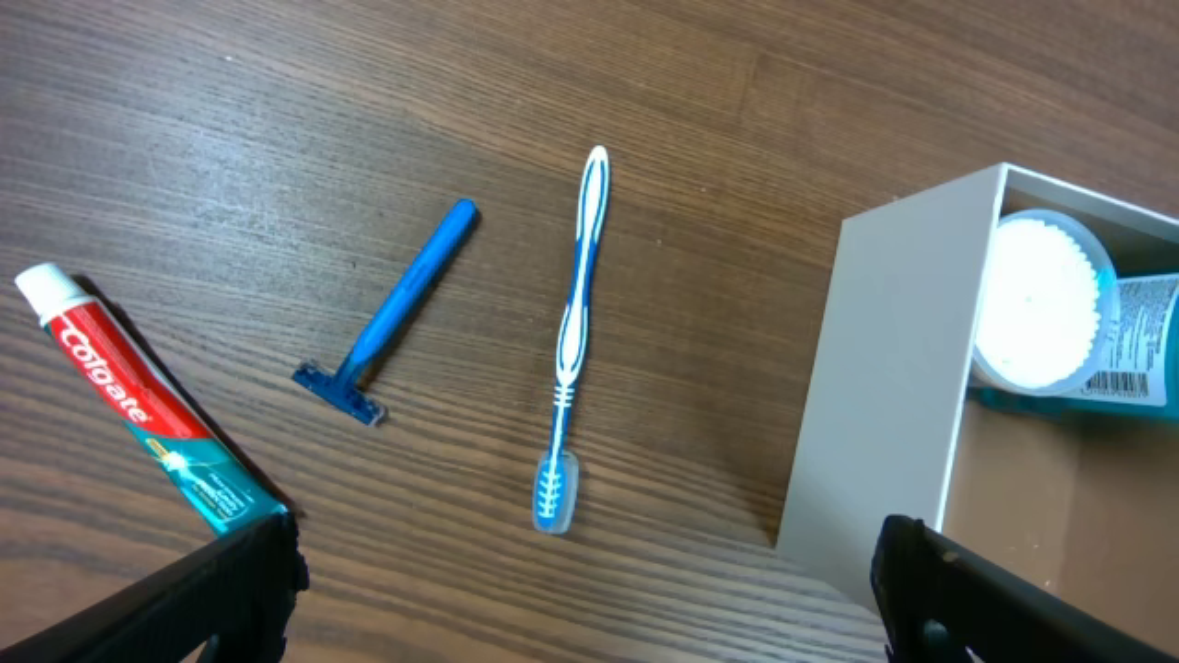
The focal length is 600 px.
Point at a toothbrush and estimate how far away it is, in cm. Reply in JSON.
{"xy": [555, 488], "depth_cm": 27.2}
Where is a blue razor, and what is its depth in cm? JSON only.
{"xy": [334, 387], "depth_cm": 26.4}
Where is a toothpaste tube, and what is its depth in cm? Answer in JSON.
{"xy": [210, 477], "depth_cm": 25.2}
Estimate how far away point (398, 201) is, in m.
0.284
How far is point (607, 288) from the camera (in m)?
0.301
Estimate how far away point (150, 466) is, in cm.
26.0
